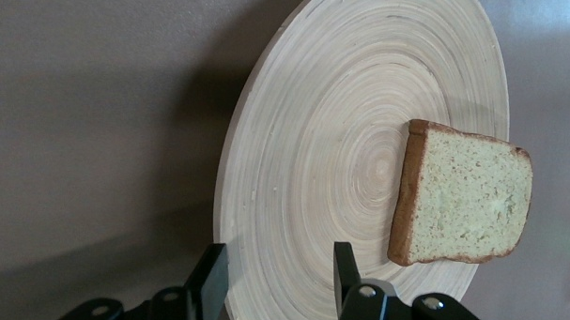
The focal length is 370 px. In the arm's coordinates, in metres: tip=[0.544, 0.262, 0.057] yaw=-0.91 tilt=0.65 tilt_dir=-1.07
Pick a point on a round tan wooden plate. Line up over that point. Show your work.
Round tan wooden plate: at (391, 44)
Spot straight below the gripper: (252, 239)
Gap right in the image ≈ 0.118 m
Gap up in the image ≈ 0.097 m
Image right, in the arm's axes = (cos(yaw), sin(yaw)) = (cos(-0.91), sin(-0.91)) = (0.614, -0.790)
Image up, in the arm's axes = (-sin(yaw), cos(yaw)) = (0.790, 0.614)
Move = gap right × image right + gap up × image up = 0.118 × (0.614, -0.790) + 0.097 × (0.790, 0.614) = (0.149, -0.034) m
New position = tip + move = (0.544, 0.262) + (0.149, -0.034) = (0.693, 0.228) m
Distance to move = √(0.149² + (-0.034)²) = 0.153 m
Already lined up (within 0.02 m)? 0.153 ≥ 0.02, so no
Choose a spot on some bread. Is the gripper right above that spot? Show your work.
Bread: at (466, 183)
Spot straight below the gripper: (252, 239)
Gap right in the image ≈ 0.187 m
Gap up in the image ≈ -0.011 m (measured parallel to the ground, though from here the point appears above the landing spot)
Image right, in the arm's axes = (cos(yaw), sin(yaw)) = (cos(-0.91), sin(-0.91)) = (0.614, -0.790)
Image up, in the arm's axes = (-sin(yaw), cos(yaw)) = (0.790, 0.614)
Move = gap right × image right + gap up × image up = 0.187 × (0.614, -0.790) + (-0.011) × (0.790, 0.614) = (0.106, -0.154) m
New position = tip + move = (0.544, 0.262) + (0.106, -0.154) = (0.650, 0.108) m
Distance to move = √(0.106² + (-0.154)²) = 0.187 m
Lined up (within 0.02 m)? 0.187 ≥ 0.02, so no
